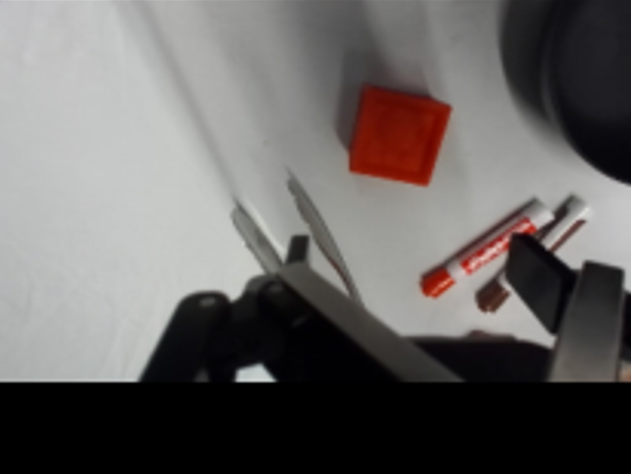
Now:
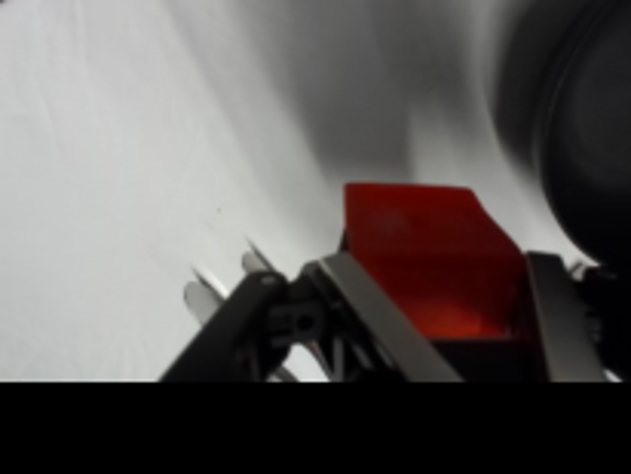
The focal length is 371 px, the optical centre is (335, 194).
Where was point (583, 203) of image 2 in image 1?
[580, 132]
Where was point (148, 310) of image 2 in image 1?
[189, 242]
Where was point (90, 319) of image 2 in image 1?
[132, 252]
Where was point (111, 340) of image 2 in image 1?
[149, 275]
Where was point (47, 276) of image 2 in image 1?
[97, 207]
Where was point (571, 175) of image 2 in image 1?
[570, 111]
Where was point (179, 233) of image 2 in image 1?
[228, 165]
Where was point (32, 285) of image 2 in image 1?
[80, 216]
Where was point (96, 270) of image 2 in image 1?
[146, 201]
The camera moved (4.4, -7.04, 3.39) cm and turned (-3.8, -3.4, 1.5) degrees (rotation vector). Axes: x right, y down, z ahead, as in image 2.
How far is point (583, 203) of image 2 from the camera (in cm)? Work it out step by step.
Same point in image 1: (580, 132)
Lens distortion: small
Corrected for the turn = (580, 132) rotated by (3.8, 3.4, -1.5) degrees = (615, 96)
Disparity in y = 96 - 203 = -107 px
Pixels from centre = 96 - 194 = -98 px
Depth = (focal length · move down - pixels from centre · move ahead) / disparity = (371 · (-7.04) - (-98) · 3.39) / (-107) = (-2611.84 - (-332.22)) / (-107) = -2279.62 / (-107) = 21.3 cm
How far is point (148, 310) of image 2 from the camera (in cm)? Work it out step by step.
Same point in image 1: (189, 242)
Lens distortion: small
Corrected for the turn = (189, 242) rotated by (3.8, 3.4, -1.5) degrees = (216, 220)
Disparity in y = 220 - 310 = -90 px
Pixels from centre = 220 - 194 = 26 px
Depth = (focal length · move down - pixels from centre · move ahead) / disparity = (371 · (-7.04) - 26 · 3.39) / (-90) = (-2611.84 - 88.14) / (-90) = -2699.98 / (-90) = 30.0 cm
